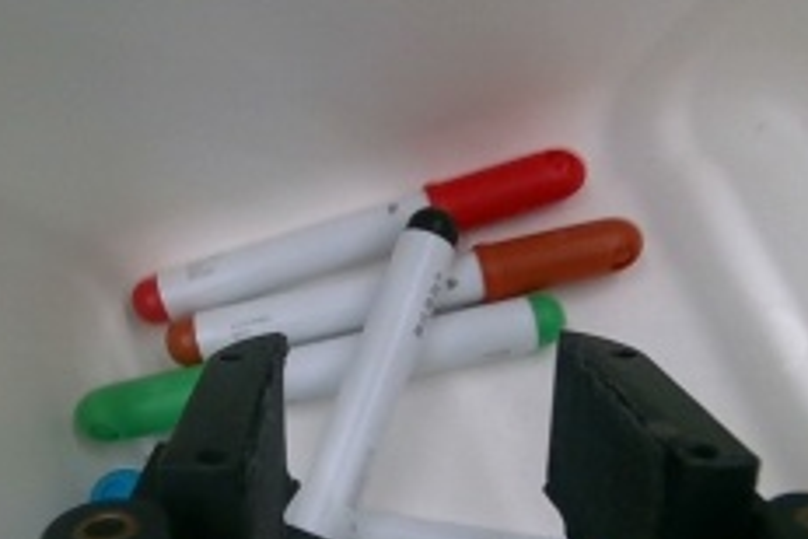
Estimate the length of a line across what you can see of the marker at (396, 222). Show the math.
True span ≈ 13.5 cm
Edge pixels: (133, 306), (583, 164)
Span in pixels = √((583 − 133)² + (306 − 164)²) = 472 px
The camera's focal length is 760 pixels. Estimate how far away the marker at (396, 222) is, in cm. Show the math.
Depth = focal length × true span / span in pixels = 760 × 13.5 / 472 = 21.7 cm
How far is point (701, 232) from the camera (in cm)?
22.3
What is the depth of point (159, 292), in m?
0.21
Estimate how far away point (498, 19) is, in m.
0.18
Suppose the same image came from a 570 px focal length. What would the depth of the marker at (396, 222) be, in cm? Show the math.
Depth = focal length × true span / span in pixels = 570 × 13.5 / 472 = 16.3 cm
